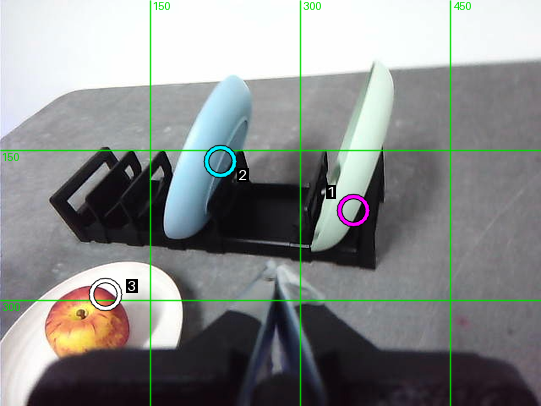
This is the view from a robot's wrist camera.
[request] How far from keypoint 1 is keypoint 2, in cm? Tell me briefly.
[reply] Roughly 14.7 cm.
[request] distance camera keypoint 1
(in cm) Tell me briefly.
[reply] That's 32.5 cm.
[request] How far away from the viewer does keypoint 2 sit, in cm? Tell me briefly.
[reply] Keypoint 2 sits about 38.8 cm away.
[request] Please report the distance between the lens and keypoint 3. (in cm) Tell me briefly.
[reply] Keypoint 3 sits about 37.1 cm away.
